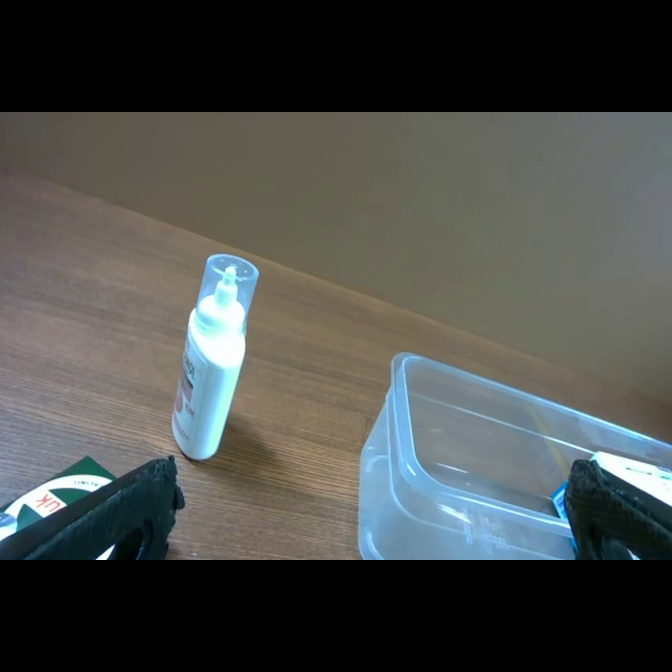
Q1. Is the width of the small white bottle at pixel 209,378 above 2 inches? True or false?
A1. False.

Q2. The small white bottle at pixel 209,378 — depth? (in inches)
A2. 9.5 inches.

